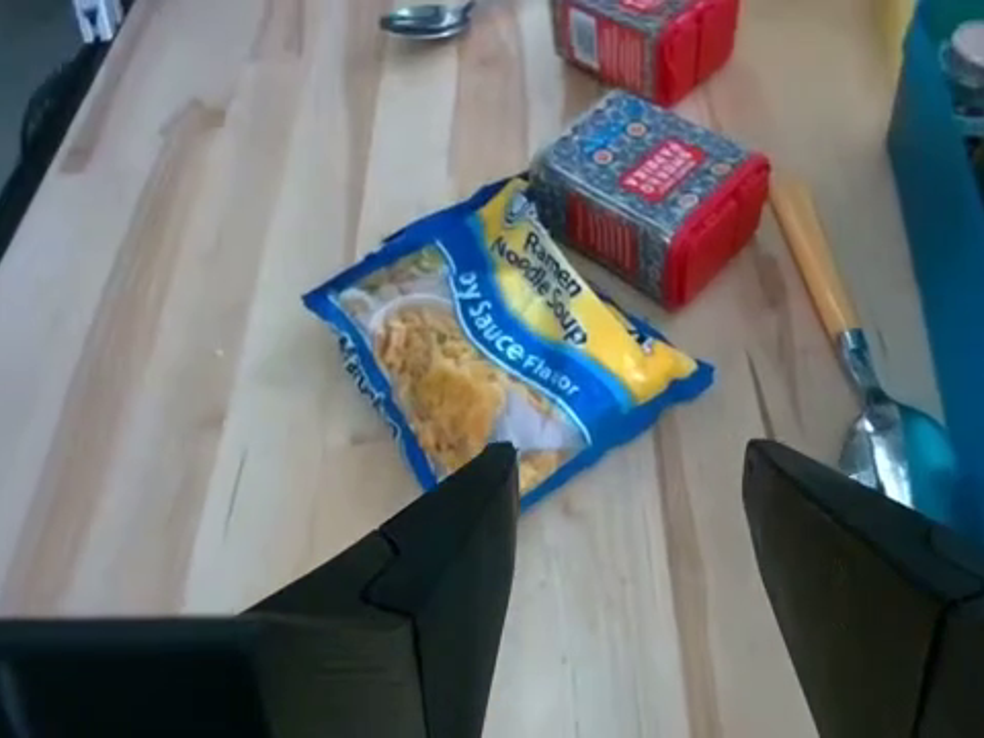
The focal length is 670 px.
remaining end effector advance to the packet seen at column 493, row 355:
14 cm
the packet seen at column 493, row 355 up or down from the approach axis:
down
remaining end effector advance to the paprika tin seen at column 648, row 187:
18 cm
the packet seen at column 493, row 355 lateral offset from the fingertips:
left by 4 cm
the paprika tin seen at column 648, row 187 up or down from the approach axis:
up
